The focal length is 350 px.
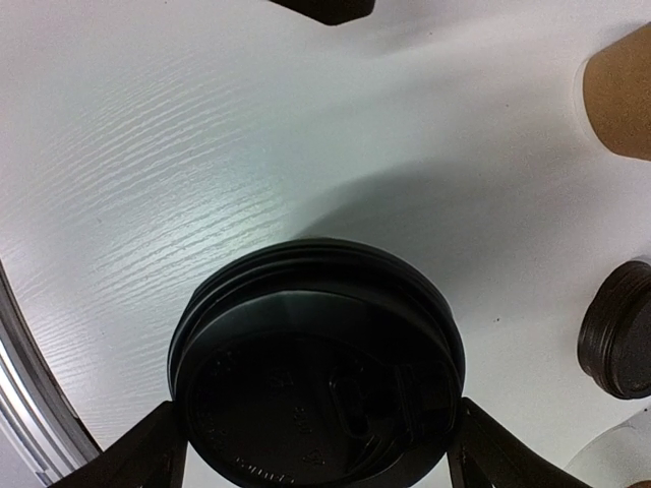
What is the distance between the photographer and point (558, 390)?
19.5cm

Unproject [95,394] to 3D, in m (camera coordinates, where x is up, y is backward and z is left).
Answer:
(-0.109, -0.203, 0.162)

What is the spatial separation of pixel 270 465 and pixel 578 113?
0.757 ft

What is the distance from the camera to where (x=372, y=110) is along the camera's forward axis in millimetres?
163

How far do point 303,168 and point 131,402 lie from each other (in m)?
0.19

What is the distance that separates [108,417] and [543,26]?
0.39 metres

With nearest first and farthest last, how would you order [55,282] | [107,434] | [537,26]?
[537,26] → [55,282] → [107,434]

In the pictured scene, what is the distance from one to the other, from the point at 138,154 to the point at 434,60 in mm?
164

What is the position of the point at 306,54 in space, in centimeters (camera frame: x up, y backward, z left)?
(9.5, -15.7, 0.6)

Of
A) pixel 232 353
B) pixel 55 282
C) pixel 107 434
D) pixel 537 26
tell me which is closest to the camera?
pixel 232 353

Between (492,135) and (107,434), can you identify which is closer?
(492,135)

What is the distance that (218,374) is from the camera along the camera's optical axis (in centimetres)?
8.2

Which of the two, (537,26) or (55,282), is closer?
(537,26)

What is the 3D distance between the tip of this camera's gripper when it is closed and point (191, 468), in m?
0.19

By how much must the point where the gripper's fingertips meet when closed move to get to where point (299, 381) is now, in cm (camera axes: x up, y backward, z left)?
(1.9, 1.2, 0.4)

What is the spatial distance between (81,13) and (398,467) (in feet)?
0.91

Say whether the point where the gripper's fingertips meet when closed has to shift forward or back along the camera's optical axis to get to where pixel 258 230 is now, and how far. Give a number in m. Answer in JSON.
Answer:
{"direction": "forward", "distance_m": 0.083}

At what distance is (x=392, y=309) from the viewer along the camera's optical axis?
7.8cm

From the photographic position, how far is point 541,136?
0.16 m

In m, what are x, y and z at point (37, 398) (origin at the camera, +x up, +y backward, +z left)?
(-0.124, -0.200, 0.227)

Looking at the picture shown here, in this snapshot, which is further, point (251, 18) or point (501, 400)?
point (501, 400)

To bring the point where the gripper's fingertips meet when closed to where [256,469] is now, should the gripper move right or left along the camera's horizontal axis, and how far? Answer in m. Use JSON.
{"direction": "left", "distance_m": 0.017}

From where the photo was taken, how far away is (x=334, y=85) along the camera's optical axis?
161mm

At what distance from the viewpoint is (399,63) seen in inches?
6.19

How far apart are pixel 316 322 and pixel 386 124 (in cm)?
12.0

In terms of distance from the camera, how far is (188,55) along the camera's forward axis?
158mm

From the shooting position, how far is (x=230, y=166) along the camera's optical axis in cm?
17.0
